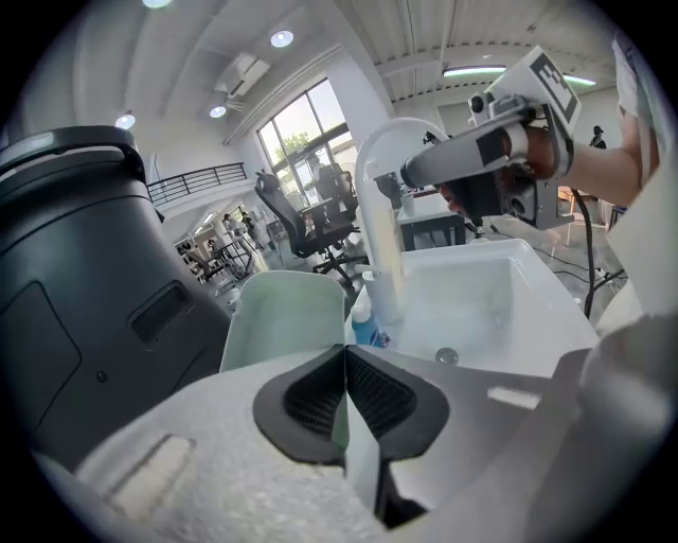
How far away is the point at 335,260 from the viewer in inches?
60.87

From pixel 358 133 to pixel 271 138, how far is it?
119.16 inches

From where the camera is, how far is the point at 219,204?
451.0 centimetres

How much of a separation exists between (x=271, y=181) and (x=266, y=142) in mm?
5082

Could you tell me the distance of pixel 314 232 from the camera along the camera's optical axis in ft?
4.514

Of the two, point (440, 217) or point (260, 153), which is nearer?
point (440, 217)

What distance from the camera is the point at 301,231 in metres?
1.339

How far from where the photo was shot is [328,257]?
1.544 meters

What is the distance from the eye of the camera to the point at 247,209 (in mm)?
4802

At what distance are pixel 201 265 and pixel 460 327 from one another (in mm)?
3690

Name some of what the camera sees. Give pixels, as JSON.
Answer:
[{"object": "pale green cup", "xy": [283, 317]}]

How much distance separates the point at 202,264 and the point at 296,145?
4.294m

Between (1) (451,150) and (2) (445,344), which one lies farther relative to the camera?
(2) (445,344)

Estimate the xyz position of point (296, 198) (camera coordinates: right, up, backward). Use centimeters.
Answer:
(-74.7, 115.8, -251.3)

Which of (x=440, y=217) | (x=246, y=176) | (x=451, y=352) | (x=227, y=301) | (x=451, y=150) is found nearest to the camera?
(x=451, y=150)

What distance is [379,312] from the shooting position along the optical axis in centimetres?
29.9

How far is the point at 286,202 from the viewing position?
138.2cm

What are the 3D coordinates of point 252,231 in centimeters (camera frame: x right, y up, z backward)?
(-251.7, 103.2, -418.8)
